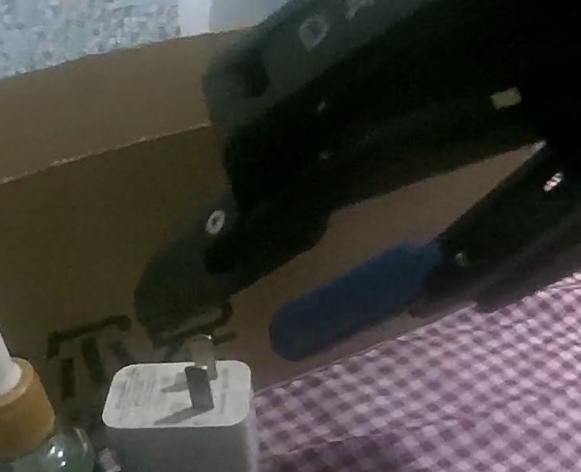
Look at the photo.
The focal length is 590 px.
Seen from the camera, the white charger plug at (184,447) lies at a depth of 0.17 metres.
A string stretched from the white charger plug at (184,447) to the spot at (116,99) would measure 0.28 metres.
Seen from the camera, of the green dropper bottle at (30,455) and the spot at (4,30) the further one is the spot at (4,30).
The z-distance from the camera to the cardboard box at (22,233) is 0.17 metres.
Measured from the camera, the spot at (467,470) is 0.21 metres away.
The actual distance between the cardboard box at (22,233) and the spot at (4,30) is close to 1.35 metres.
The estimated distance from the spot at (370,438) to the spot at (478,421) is 0.05 metres.
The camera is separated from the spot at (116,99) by 0.38 metres.
